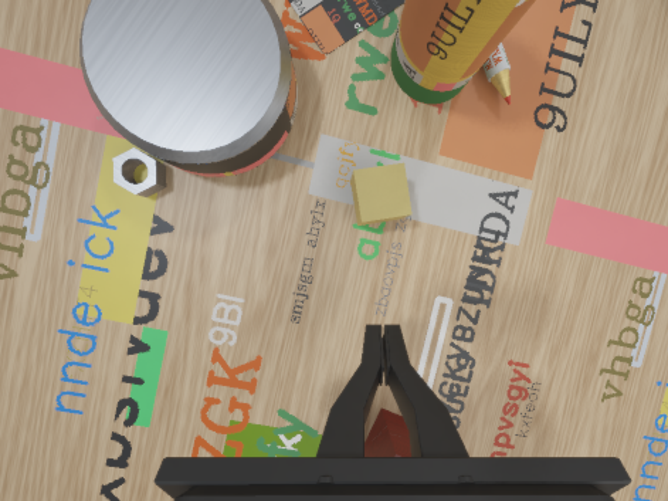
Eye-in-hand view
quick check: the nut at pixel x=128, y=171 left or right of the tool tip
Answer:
Left.
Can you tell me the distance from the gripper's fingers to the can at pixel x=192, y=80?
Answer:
12.9 cm.
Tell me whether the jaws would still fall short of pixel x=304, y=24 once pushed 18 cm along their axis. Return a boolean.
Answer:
False
